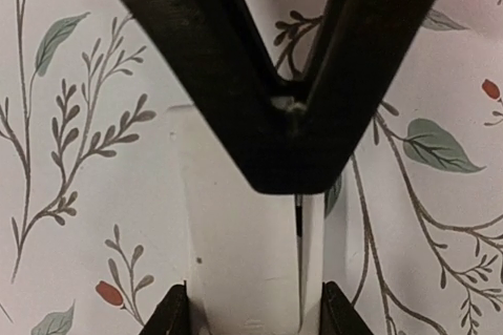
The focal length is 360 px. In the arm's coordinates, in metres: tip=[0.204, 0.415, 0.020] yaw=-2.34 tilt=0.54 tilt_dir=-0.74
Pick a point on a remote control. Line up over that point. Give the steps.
Remote control: pixel (312, 285)
Where the gripper would land: (253, 300)
Gap right in the picture ≈ 0.014 m
Gap up in the picture ≈ 0.010 m
Picture right, in the arm's axes = (cos(yaw), sin(yaw)) = (cos(-2.34), sin(-2.34)) = (-0.696, -0.718)
Picture up, in the arm's axes = (-sin(yaw), cos(yaw)) = (0.718, -0.696)
Move = gap right × picture right + gap up × picture up = 0.014 × (-0.696, -0.718) + 0.010 × (0.718, -0.696) = (-0.003, -0.017) m
Target = tip + move = (0.204, 0.415) + (-0.003, -0.017) = (0.201, 0.398) m
Distance to move = √((-0.003)² + (-0.017)²) = 0.017 m
Already lined up (within 0.02 m)? 0.017 < 0.02, so yes
